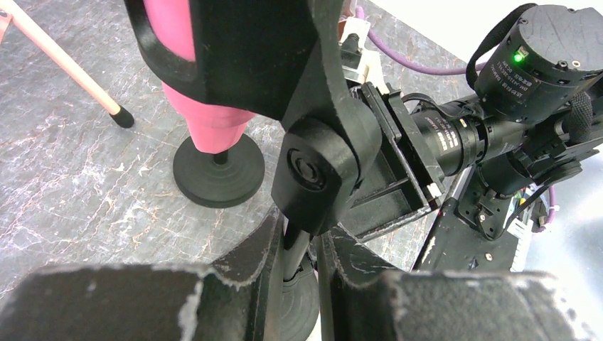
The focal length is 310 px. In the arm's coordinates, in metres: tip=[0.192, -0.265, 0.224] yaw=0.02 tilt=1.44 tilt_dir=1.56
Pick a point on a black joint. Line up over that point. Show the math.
Black joint: at (122, 117)
Spot straight below the gripper: (260, 290)
Offset right in the image ≈ -0.180 m
Offset up in the image ≈ 0.186 m
Image right, in the arm's axes = (cos(yaw), sin(yaw)) = (cos(0.02), sin(0.02)) = (1.000, 0.020)
Image up, in the arm's axes = (-sin(yaw), cos(yaw)) = (-0.020, 1.000)
Move = offset right × image right + offset up × image up = -0.180 × (1.000, 0.020) + 0.186 × (-0.020, 1.000) = (-0.184, 0.182) m
New position = tip + move = (0.192, -0.265) + (-0.184, 0.182) = (0.008, -0.083) m
Distance to move = √((-0.184)² + 0.182²) = 0.259 m
Lined up already (within 0.02 m)? 0.259 ≥ 0.02, so no
